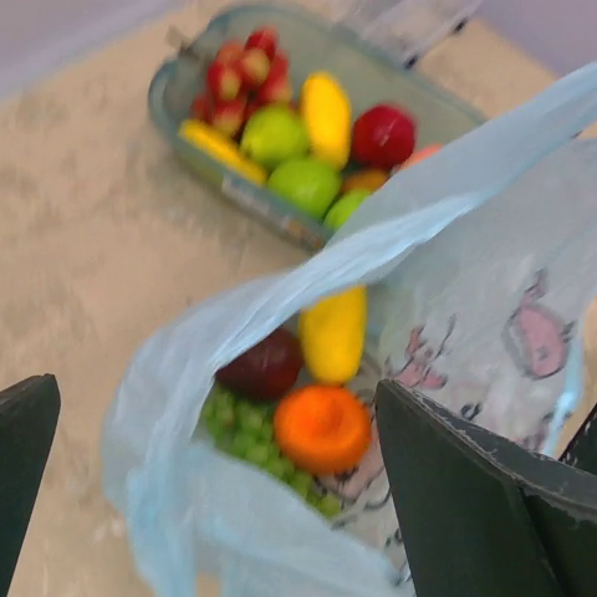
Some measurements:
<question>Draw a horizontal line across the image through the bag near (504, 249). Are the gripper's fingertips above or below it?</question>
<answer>below</answer>
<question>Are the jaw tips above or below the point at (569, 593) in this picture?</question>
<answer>above</answer>
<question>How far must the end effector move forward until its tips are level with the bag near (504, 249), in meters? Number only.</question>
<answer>0.163</answer>
